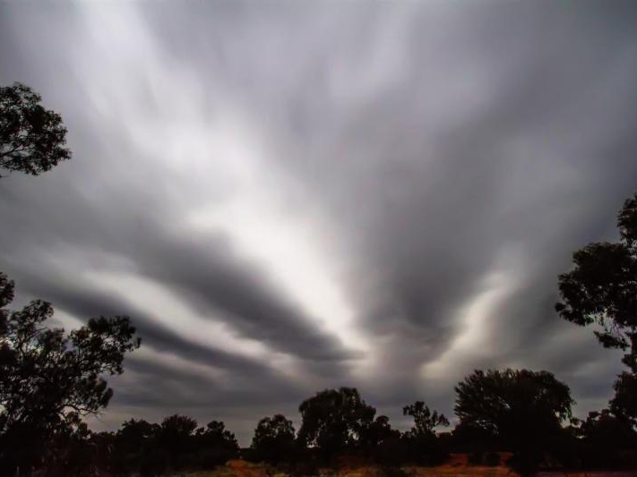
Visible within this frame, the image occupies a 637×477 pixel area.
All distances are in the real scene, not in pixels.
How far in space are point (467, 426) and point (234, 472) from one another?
35.8 metres

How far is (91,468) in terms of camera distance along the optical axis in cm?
3252

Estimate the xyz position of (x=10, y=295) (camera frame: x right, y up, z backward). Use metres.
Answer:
(-27.82, -5.15, -29.75)

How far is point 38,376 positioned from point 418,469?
171 ft

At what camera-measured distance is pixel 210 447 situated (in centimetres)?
7666

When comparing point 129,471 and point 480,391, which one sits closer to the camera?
point 480,391

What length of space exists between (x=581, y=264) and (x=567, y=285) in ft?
7.01

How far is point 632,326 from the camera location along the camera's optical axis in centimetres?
2567

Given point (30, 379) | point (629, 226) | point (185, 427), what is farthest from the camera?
point (185, 427)

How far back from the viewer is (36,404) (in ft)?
113

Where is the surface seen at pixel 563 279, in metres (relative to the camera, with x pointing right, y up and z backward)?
(19.48, -3.28, -28.20)

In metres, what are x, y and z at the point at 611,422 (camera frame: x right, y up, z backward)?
(55.41, -35.00, -67.31)

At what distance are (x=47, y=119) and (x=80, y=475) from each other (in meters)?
30.1

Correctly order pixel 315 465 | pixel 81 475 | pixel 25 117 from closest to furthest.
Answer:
1. pixel 25 117
2. pixel 81 475
3. pixel 315 465

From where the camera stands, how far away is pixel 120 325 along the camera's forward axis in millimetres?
42826

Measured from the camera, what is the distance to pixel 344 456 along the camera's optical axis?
245 feet

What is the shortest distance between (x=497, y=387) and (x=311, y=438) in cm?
5810

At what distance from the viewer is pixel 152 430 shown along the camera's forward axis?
7551 centimetres

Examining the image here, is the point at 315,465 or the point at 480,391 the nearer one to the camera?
the point at 480,391

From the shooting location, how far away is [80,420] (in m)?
37.9

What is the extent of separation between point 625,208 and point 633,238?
81.9 inches

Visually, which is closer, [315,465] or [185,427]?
[315,465]

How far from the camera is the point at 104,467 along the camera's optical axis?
39703mm
